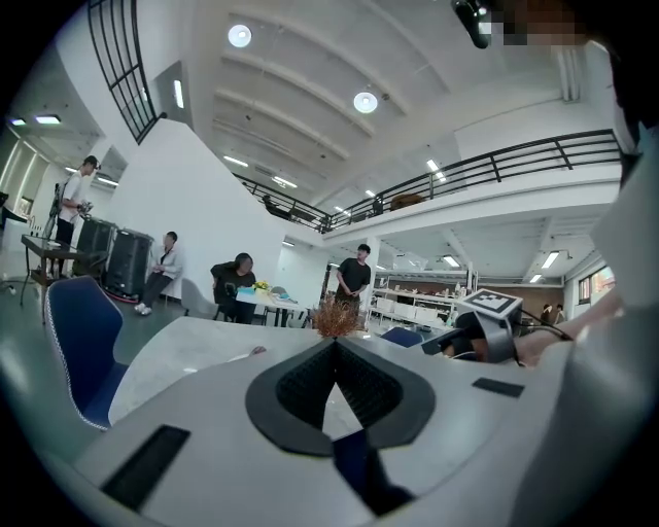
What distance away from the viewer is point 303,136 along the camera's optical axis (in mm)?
4808

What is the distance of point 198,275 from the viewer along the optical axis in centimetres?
231.7

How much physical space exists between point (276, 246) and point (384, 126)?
5.246m

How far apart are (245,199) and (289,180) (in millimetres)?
4974

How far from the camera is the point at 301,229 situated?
4.873m

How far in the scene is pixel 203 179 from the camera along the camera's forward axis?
2.307 metres

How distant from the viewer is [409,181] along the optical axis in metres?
3.267

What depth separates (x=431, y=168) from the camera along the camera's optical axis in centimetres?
413.8

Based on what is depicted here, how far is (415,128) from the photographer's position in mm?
3423

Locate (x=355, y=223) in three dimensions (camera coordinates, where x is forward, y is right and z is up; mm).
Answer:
(3921, 624, 996)

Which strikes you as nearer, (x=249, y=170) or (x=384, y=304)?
(x=384, y=304)

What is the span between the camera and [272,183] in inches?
276.18

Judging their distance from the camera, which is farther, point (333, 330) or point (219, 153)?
point (219, 153)

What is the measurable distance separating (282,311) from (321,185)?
6.706 metres

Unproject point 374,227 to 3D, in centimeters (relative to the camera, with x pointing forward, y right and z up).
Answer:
(348.8, 98.9, 79.8)

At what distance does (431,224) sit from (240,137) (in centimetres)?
754.9

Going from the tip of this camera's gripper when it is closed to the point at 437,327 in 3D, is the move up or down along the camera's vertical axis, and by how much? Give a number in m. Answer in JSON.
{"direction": "down", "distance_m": 0.936}

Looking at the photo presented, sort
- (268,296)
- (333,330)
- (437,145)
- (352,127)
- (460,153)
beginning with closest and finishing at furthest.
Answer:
(333,330)
(268,296)
(460,153)
(437,145)
(352,127)

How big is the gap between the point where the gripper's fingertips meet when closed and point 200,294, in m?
1.521

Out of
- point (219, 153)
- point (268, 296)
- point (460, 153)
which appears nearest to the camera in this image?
point (268, 296)

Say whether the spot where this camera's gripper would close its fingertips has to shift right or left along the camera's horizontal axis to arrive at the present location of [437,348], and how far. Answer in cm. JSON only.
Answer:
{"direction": "right", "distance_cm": 10.0}

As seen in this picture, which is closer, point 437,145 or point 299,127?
point 437,145

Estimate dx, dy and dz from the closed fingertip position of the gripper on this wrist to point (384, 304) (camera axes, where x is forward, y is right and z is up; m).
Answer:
(2.755, 1.016, -0.757)

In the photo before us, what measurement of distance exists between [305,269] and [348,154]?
488.9 cm

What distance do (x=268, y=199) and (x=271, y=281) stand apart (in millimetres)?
3100

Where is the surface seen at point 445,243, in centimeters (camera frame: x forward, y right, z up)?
(349.3, 294.2, 49.1)

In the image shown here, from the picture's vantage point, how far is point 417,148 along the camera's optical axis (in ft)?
11.857
